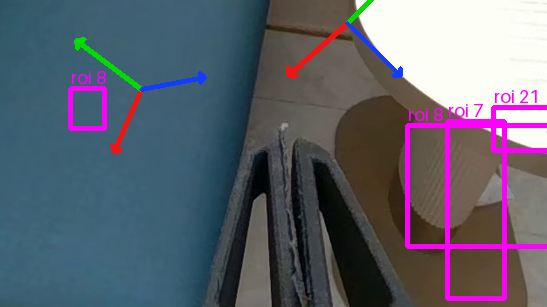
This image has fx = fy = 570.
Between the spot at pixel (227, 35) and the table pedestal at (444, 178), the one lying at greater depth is the table pedestal at (444, 178).
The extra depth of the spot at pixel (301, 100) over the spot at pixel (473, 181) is 0.476 m.
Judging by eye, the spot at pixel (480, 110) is 0.356 m from the camera.
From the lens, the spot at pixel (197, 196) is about 0.635 m away.
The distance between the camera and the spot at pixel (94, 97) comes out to 0.724 m.
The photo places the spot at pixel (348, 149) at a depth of 1.354 m.
